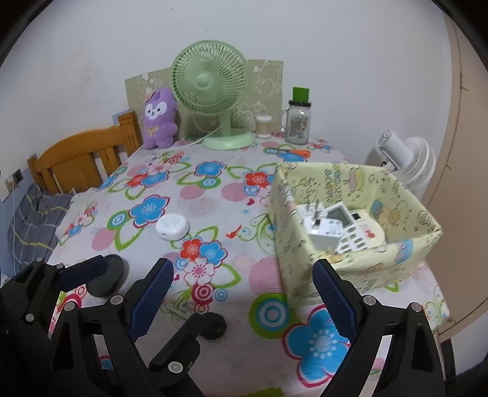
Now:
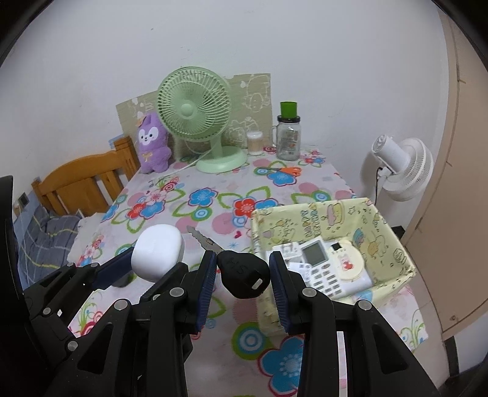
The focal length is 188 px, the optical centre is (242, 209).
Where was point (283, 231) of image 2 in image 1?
[305, 192]
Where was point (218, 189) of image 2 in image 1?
[226, 163]
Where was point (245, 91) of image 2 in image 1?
[257, 75]
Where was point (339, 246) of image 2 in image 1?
[358, 217]
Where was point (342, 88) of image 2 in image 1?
[350, 83]
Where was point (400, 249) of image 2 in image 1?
[423, 211]
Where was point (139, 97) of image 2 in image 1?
[150, 73]
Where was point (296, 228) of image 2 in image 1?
[318, 189]
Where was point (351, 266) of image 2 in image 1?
[373, 235]
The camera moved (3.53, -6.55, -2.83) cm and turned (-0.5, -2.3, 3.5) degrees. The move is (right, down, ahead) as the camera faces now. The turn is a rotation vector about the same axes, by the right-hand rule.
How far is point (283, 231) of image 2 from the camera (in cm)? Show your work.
In image 1: (305, 192)
Lens distortion: small
Without the rotation = (305, 192) rotated by (0.5, 2.3, -3.5) degrees = (312, 186)
Shift in y = 186 - 231 = -45 px
Pixels from centre = 186 - 209 = -23 px
Depth = (focal length * move down - pixels from centre * move ahead) / shift = (188 * (-6.55) - (-23) * (-2.83)) / (-45) = (-1231.4 - 65.09) / (-45) = -1296.49 / (-45) = 28.8 cm
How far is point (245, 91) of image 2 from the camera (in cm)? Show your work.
In image 1: (257, 75)
Lens distortion: too large to triangulate
Depth by eye ≈ 55.4 cm
